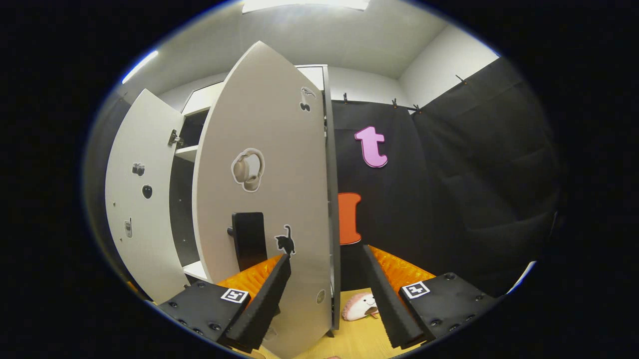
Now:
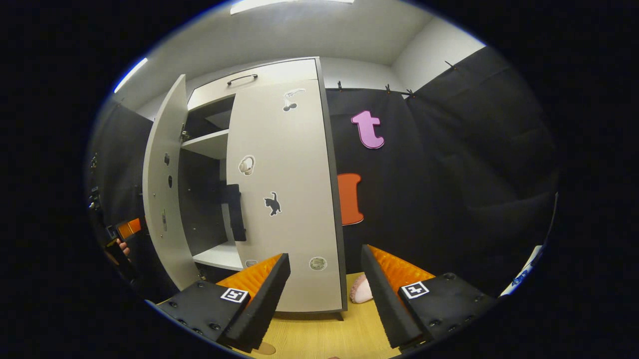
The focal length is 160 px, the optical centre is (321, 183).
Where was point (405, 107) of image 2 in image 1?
[410, 124]
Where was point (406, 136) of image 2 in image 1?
[410, 155]
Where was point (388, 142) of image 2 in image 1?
[391, 161]
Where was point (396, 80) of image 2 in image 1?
[403, 94]
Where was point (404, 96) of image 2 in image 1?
[410, 112]
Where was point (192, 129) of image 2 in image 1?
[187, 136]
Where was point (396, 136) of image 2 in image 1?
[400, 154]
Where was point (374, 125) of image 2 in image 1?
[378, 143]
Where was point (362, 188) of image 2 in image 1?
[361, 208]
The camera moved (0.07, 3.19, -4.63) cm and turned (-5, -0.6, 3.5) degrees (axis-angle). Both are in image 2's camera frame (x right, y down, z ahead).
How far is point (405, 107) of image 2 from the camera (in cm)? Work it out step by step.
In image 1: (410, 124)
Lens distortion: too large to triangulate
Depth ≈ 86.3 cm
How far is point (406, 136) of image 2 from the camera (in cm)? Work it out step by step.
In image 1: (410, 155)
Lens distortion: too large to triangulate
Depth ≈ 85.5 cm
